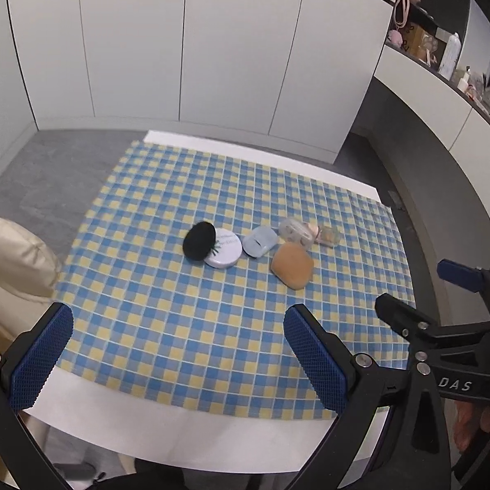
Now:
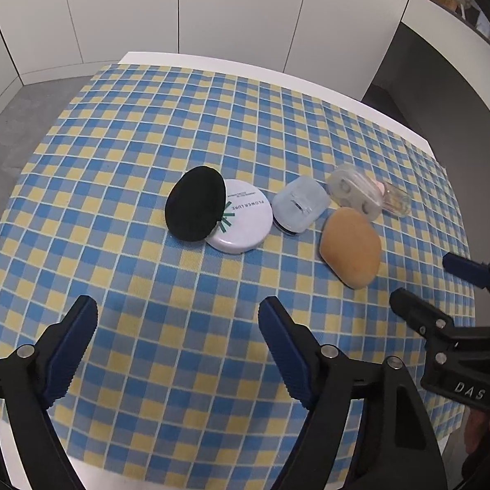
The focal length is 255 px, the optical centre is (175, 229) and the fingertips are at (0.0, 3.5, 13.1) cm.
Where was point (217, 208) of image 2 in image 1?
[211, 243]
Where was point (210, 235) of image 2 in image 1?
[207, 257]
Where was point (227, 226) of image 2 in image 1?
[216, 252]
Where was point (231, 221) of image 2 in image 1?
[219, 250]
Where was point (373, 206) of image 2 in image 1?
[307, 241]
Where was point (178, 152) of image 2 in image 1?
[188, 211]
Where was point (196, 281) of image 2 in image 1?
[200, 283]
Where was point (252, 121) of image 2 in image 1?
[234, 190]
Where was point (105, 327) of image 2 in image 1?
[150, 306]
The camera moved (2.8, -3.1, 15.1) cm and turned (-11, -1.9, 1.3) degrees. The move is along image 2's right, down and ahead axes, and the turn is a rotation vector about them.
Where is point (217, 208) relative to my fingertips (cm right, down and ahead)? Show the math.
In image 1: (211, 243)
Lens distortion: small
Without the rotation = (211, 243) rotated by (11, 1.9, -1.3) degrees = (220, 193)
Parallax in y = 193 - 208 = -15 px
Pixels from centre = 193 - 229 = -36 px
Depth = (focal length × move down - pixels from centre × move ahead) / parallax = (255 × (-3.1) - (-36) × 15.1) / (-15) = (-790.5 - (-543.6)) / (-15) = -246.9 / (-15) = 16.5 cm
Right of the camera = (x - centre x) × depth / focal length = (217 - 175) × 16.5 / 255 = 2.7 cm
Down from the camera = (y - centre y) × depth / focal length = (208 - 229) × 16.5 / 255 = -1.4 cm
From the fingertips = (right, down, depth) - fingertips = (2.7, -1.4, 16.5) - (0.0, 3.5, 13.1) = (2.7, -4.9, 3.4) cm
If I closed now, would that point be between the fingertips? no
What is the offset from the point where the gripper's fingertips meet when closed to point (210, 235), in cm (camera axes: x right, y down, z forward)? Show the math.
In image 1: (207, 257)
Lens distortion: small
Without the rotation = (207, 257) rotated by (11, 1.9, -1.3) degrees = (216, 207)
Parallax in y = 207 - 235 = -28 px
Pixels from centre = 207 - 229 = -22 px
Depth = (focal length × move down - pixels from centre × move ahead) / parallax = (255 × (-3.1) - (-22) × 15.1) / (-28) = (-790.5 - (-332.2)) / (-28) = -458.3 / (-28) = 16.4 cm
Right of the camera = (x - centre x) × depth / focal length = (210 - 175) × 16.4 / 255 = 2.3 cm
Down from the camera = (y - centre y) × depth / focal length = (235 - 229) × 16.4 / 255 = 0.4 cm
From the fingertips = (right, down, depth) - fingertips = (2.3, 0.4, 16.4) - (0.0, 3.5, 13.1) = (2.3, -3.1, 3.3) cm
If I closed now, would that point be between the fingertips? no
